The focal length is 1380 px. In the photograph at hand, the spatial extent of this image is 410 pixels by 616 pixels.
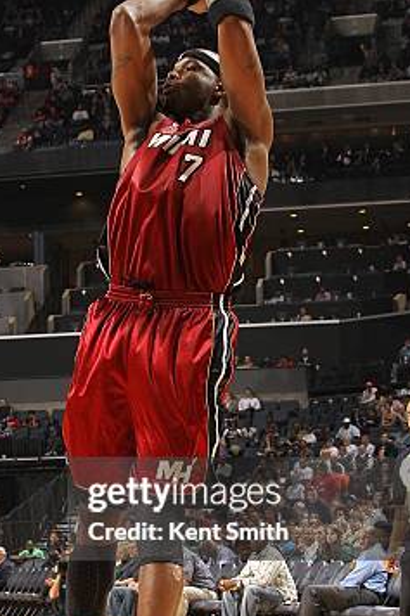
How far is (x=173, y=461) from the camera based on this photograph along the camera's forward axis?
13.0 feet

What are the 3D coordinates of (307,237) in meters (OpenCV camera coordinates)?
(2.89, -1.99, 39.38)

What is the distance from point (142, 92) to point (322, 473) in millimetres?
11465

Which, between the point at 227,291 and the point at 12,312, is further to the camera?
the point at 12,312

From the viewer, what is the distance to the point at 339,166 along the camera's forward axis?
36.6 m

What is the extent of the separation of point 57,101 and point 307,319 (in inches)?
446

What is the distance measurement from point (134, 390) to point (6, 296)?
33510mm

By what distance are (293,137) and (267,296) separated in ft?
18.9

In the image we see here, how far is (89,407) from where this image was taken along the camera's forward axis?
4.09m

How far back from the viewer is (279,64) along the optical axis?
3849 cm

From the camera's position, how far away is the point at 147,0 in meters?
4.18

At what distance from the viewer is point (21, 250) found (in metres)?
41.7

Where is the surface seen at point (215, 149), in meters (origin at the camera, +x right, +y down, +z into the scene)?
(0.03, -0.48, 4.21)

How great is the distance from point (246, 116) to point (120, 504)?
4.03 feet

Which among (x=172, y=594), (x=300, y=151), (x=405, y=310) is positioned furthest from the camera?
(x=300, y=151)

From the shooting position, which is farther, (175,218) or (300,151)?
(300,151)

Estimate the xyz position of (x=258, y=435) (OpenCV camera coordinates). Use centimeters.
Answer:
(102, 242, 2635)

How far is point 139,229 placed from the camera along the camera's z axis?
13.6ft

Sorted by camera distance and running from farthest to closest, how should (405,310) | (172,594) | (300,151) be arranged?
(300,151) → (405,310) → (172,594)

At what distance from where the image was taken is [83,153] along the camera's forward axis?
3713 cm

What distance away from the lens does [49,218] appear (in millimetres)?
38997

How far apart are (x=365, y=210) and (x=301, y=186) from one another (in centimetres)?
199

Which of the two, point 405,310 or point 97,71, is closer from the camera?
point 405,310
